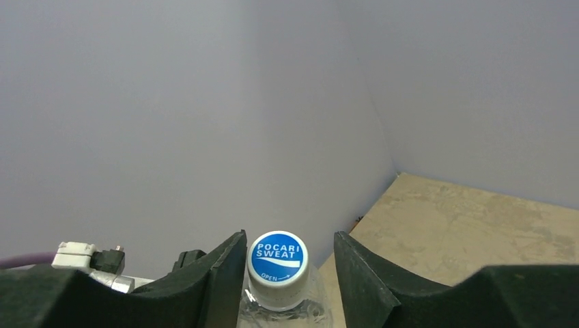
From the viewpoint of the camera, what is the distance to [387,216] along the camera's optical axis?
0.827 m

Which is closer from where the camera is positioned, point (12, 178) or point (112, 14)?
point (12, 178)

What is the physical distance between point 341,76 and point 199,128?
0.387 m

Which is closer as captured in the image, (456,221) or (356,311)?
(356,311)

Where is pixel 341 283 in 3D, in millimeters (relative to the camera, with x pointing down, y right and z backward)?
(47, 19, -120)

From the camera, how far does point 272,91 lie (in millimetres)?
651

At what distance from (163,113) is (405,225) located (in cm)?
63.2

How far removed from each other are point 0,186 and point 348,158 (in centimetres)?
70.0

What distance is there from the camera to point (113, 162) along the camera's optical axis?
1.644 feet

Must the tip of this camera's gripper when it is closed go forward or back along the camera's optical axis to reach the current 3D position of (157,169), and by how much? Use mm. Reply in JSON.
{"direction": "forward", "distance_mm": 397}

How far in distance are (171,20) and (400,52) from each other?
0.488 metres

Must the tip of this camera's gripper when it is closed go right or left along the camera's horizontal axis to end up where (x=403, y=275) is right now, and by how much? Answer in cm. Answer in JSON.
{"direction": "right", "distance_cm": 3.3}

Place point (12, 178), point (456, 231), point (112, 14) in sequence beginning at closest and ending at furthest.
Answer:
point (12, 178) < point (112, 14) < point (456, 231)

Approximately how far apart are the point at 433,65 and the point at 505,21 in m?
0.156

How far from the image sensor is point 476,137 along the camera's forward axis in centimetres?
67.6

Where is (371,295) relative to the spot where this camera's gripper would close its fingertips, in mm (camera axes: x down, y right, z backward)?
(-2, 23, 68)

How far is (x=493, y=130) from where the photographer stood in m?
0.638

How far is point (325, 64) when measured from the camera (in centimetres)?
71.9

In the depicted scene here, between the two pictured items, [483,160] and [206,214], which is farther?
[483,160]

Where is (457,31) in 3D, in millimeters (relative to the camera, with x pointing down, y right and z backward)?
(-262, 314, -564)

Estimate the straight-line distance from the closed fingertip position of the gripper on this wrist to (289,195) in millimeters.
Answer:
579

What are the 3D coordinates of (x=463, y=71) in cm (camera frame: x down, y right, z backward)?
(-19.7, 34.9, -60.5)

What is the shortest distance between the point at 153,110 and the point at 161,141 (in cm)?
5.7

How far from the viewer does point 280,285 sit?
130 mm

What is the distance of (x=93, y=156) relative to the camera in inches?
18.99

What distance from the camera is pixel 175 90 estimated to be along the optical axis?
53.7cm

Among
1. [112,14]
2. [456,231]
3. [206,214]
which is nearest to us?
[112,14]
